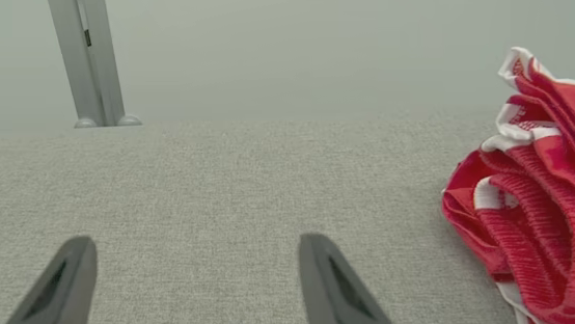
What's the z-distance of point (444, 70) from the camera? (Unit: centimetres) Round it. -> 81
What's the z-distance of point (141, 299) from the camera? (Unit: centimetres) Round it. -> 26
What's the z-distance of point (455, 89) from the camera? (Unit: centimetres) Round it. -> 82
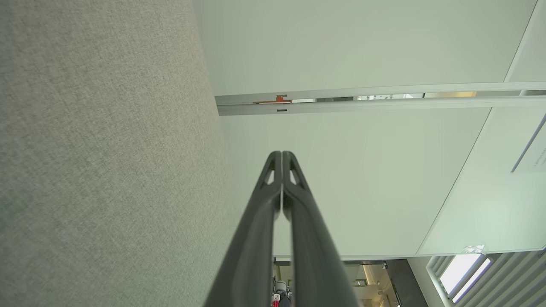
What's the z-distance of point (227, 49) from the camera? (Unit: centimetres) Round it. -> 66
What's the z-distance of point (188, 73) from the camera? (Unit: centimetres) Round it. -> 30
What's the z-distance of point (373, 21) from the camera? (Unit: centimetres) Round it. -> 60
